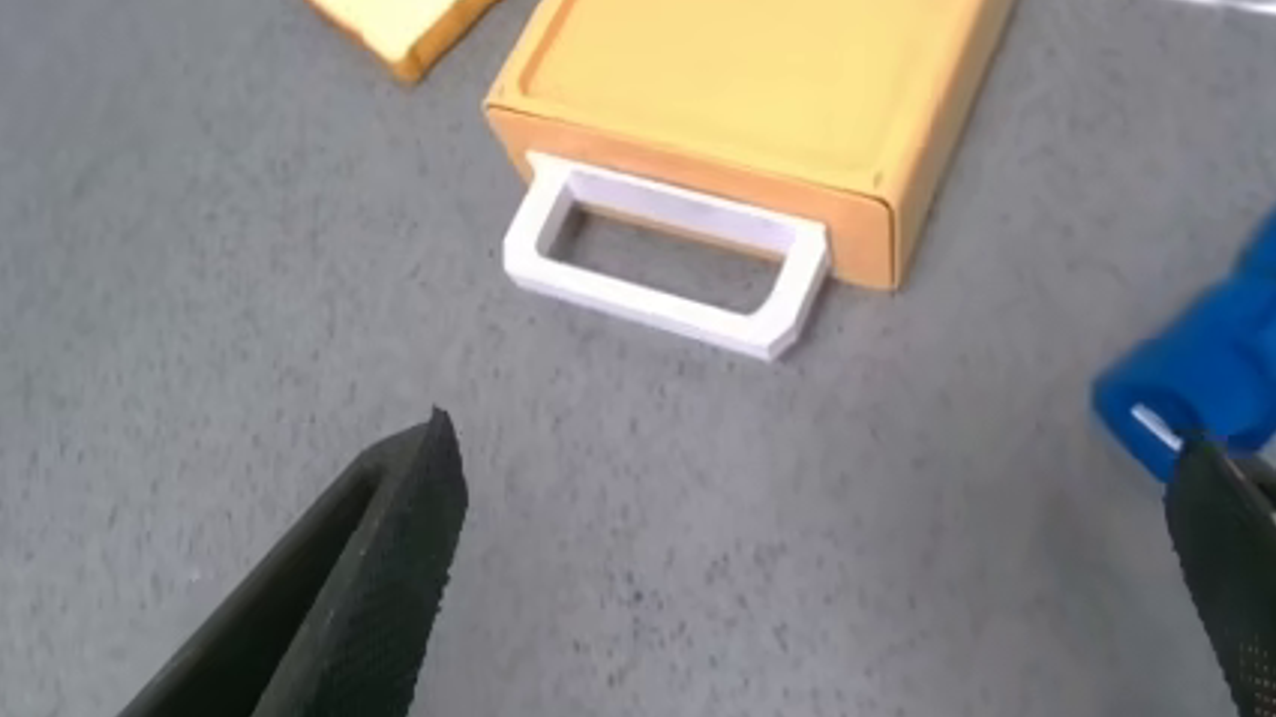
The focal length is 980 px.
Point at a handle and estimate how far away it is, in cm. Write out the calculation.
Position in the image: (571, 184)
Edge pixels: (646, 323), (684, 190)
Span in the image = sqrt((684 - 646)**2 + (323 - 190)**2) = 138 px
Physical span ~ 6.3 cm
Depth = focal length * physical span / span in the image = 980 * 6.3 / 138 = 44.7 cm
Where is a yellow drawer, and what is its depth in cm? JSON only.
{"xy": [758, 79], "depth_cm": 42.2}
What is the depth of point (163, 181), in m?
0.561
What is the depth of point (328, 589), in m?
0.092
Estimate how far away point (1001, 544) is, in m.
0.416
